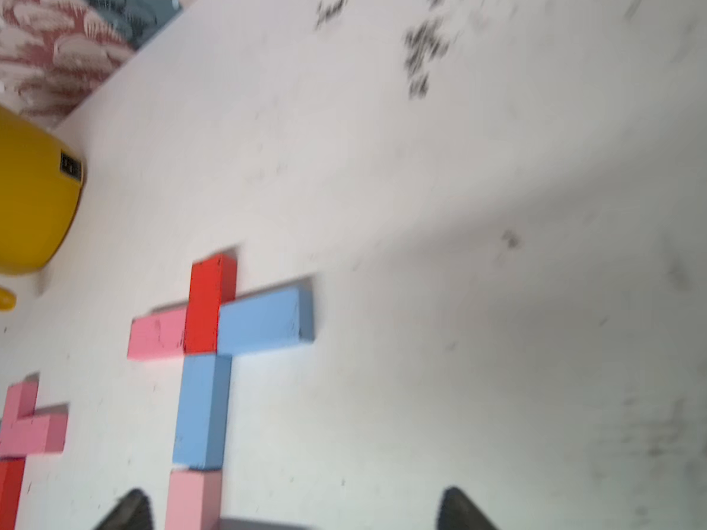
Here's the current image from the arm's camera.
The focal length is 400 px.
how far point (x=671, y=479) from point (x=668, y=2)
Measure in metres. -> 0.179 m
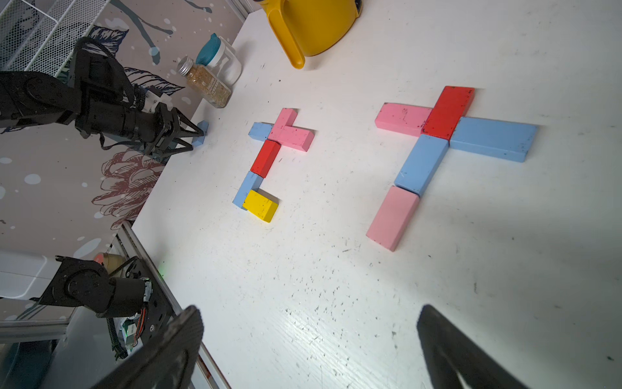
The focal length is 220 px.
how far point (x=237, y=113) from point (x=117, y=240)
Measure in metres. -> 0.495 m
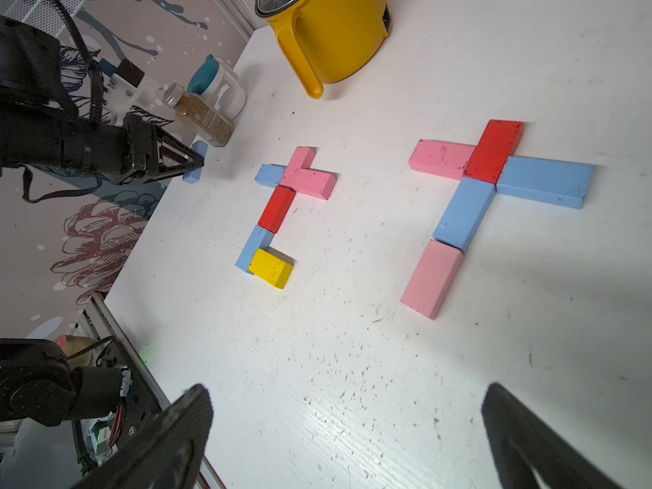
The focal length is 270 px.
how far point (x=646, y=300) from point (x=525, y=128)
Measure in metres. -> 0.158 m
